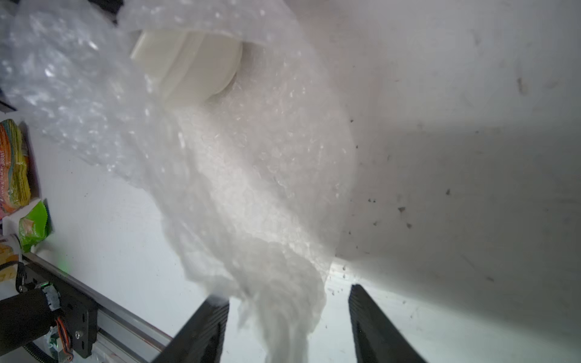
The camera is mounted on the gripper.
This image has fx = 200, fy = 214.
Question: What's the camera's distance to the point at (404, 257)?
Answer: approximately 5 in

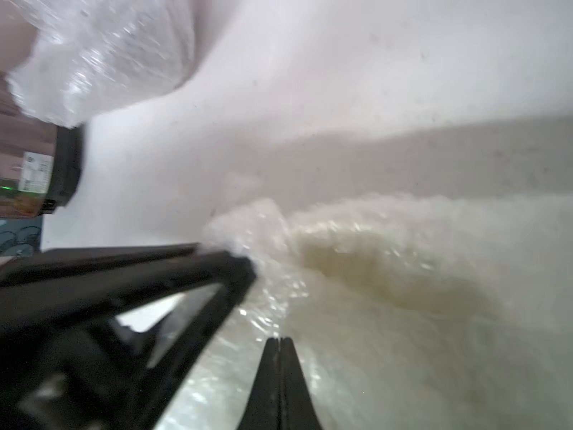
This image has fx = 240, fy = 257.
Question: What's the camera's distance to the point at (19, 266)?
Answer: approximately 3 in

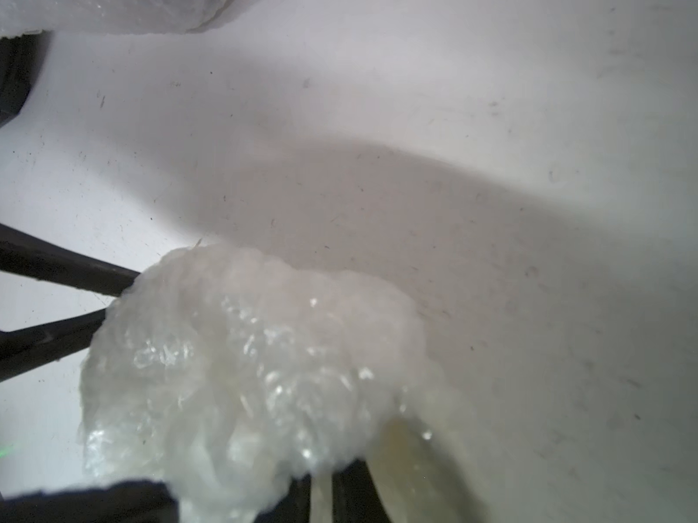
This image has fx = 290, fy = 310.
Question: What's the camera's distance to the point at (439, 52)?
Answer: approximately 5 in

